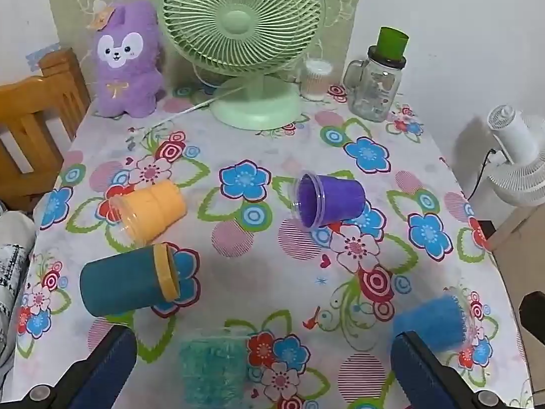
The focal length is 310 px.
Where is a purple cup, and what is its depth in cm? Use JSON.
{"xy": [329, 198], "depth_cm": 35.8}
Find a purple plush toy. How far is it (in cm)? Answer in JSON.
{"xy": [129, 58], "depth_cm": 43.1}
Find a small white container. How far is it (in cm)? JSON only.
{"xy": [316, 78], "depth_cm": 52.9}
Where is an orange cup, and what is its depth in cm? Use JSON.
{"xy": [151, 211], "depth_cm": 34.5}
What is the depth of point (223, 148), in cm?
48.2
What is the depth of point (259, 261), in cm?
37.9
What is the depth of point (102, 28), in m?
0.40
